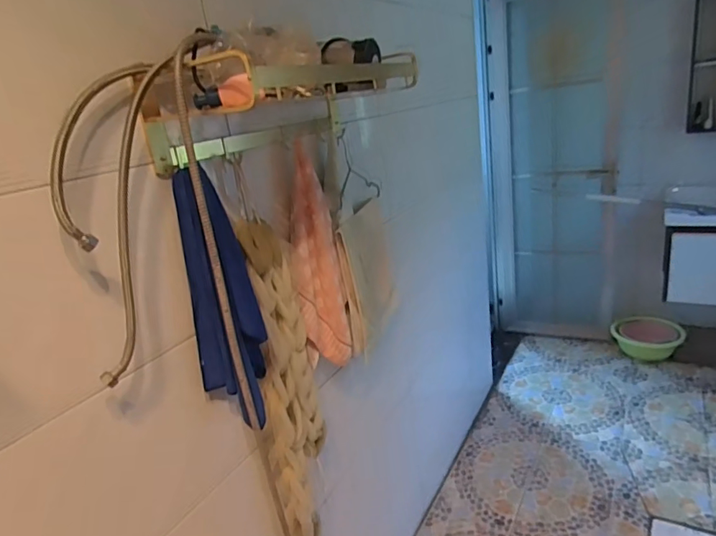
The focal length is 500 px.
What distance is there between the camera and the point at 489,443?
2126mm

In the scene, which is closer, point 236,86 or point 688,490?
point 236,86

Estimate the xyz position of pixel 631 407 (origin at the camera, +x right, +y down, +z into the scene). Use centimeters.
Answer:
(125.2, 64.0, 227.9)

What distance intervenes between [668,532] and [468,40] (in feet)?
6.383

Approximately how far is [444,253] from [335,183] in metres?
1.219

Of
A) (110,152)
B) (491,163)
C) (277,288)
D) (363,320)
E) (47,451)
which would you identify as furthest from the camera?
(491,163)

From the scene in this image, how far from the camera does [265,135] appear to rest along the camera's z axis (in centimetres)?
99.6

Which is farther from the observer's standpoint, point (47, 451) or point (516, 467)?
point (516, 467)

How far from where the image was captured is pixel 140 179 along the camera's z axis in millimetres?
757

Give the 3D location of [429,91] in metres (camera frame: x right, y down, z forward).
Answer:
(0.289, -0.712, 2.023)

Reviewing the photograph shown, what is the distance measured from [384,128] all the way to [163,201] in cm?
130.8

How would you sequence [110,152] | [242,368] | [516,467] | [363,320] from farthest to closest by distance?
1. [516,467]
2. [363,320]
3. [242,368]
4. [110,152]

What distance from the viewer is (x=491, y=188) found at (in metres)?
2.854

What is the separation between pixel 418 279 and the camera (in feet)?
7.193

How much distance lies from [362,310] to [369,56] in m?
0.555

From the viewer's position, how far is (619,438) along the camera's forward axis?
2.102 meters

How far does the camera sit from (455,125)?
6.984ft

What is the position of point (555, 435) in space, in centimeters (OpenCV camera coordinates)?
(85.1, 72.1, 214.3)

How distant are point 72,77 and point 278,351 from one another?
0.562 metres

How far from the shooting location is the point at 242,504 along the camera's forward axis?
983mm

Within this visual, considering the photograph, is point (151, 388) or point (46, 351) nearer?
point (46, 351)

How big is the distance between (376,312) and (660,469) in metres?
1.420

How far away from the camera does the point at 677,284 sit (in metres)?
2.529
